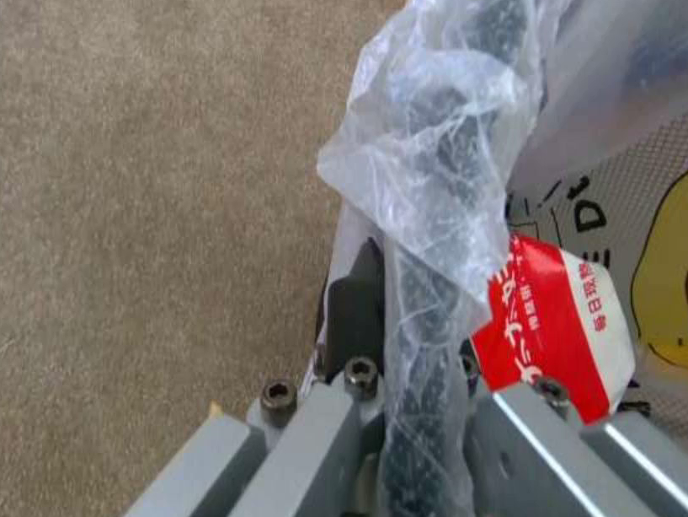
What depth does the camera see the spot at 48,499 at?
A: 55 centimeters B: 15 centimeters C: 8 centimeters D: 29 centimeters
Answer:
D: 29 centimeters
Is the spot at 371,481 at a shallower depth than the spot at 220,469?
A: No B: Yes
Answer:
A: No
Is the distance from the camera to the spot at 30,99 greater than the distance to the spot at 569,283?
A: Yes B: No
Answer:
A: Yes
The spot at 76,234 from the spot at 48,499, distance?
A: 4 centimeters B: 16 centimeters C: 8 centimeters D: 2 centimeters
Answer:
B: 16 centimeters
